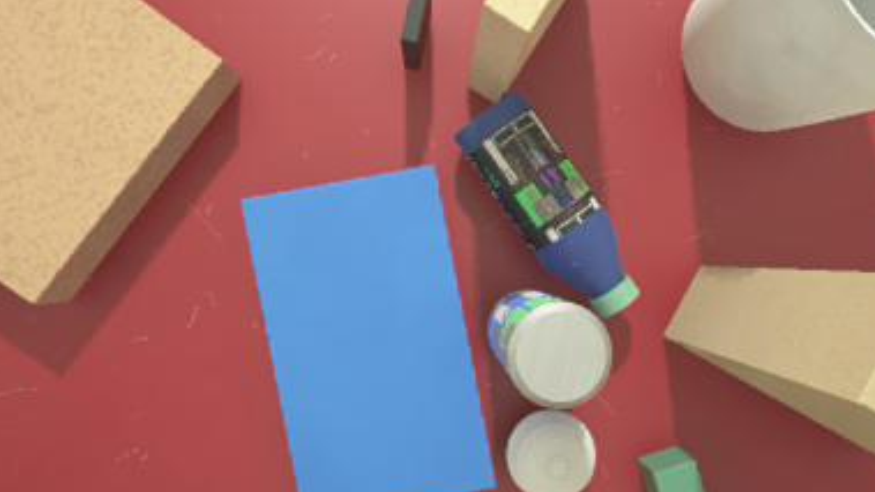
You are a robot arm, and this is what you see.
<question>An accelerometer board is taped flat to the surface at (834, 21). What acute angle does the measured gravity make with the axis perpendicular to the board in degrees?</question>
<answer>89</answer>
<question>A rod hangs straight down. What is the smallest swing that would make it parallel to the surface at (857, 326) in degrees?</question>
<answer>0</answer>
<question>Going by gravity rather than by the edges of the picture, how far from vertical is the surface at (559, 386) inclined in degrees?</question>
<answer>90</answer>
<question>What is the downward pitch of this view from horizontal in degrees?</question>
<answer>89</answer>
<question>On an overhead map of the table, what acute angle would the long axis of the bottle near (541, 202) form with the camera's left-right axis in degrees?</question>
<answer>55</answer>
